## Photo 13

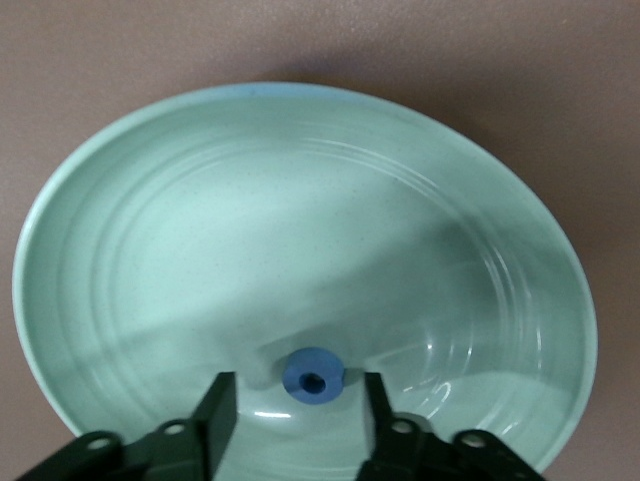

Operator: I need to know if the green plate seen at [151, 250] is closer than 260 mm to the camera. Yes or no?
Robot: Yes.
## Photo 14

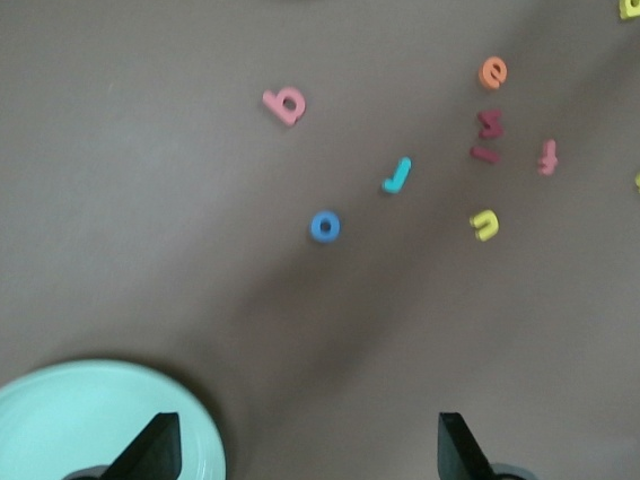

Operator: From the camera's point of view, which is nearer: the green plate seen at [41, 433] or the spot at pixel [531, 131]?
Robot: The green plate seen at [41, 433].
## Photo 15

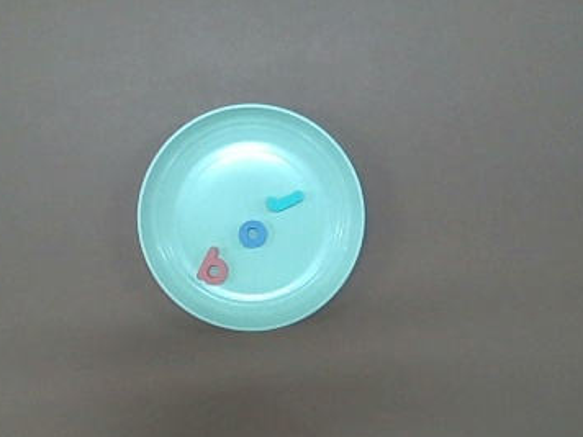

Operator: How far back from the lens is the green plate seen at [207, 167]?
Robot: 565 mm.
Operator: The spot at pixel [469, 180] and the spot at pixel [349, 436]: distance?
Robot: 263 mm.
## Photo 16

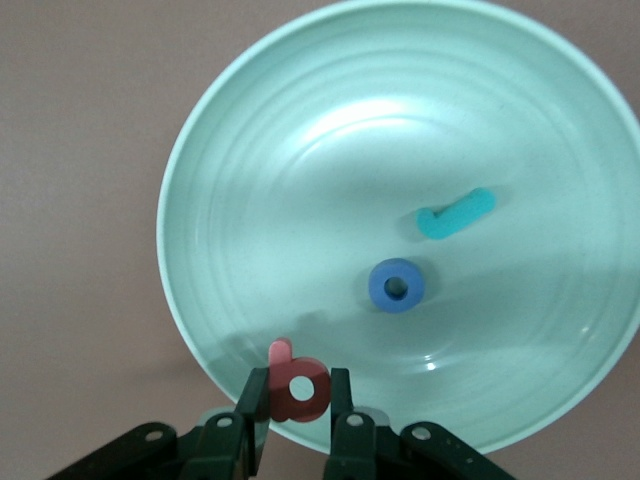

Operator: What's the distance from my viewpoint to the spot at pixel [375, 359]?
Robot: 190 mm.
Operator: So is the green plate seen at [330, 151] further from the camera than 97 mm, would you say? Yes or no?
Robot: Yes.
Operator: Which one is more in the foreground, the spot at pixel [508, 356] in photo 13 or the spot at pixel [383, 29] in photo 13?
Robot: The spot at pixel [383, 29] in photo 13.
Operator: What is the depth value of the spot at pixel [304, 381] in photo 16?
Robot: 153 mm.
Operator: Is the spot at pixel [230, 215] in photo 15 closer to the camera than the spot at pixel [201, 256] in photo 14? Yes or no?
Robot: No.
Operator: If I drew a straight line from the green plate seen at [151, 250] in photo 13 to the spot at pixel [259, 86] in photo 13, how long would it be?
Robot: 78 mm.
